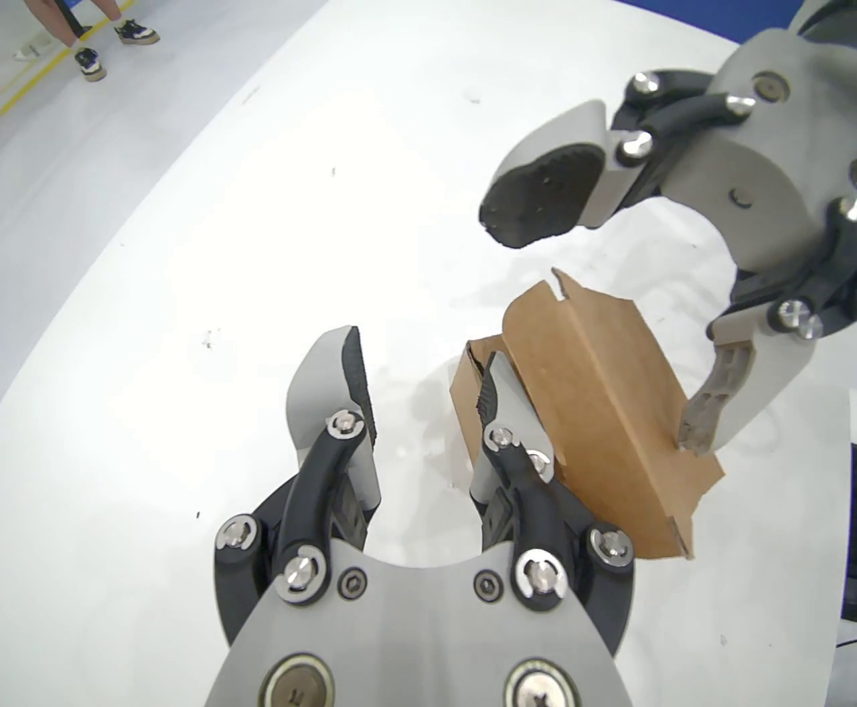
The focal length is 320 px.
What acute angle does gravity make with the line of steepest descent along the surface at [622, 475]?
42 degrees.

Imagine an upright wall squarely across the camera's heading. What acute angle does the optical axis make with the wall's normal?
70 degrees.

